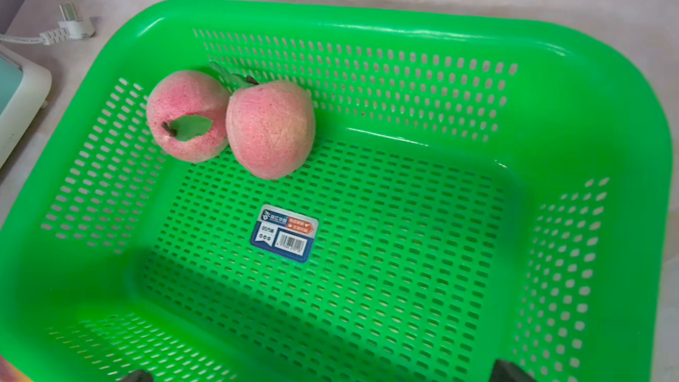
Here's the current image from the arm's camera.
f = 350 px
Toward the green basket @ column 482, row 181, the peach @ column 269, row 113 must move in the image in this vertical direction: down.
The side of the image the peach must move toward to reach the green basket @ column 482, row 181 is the right.
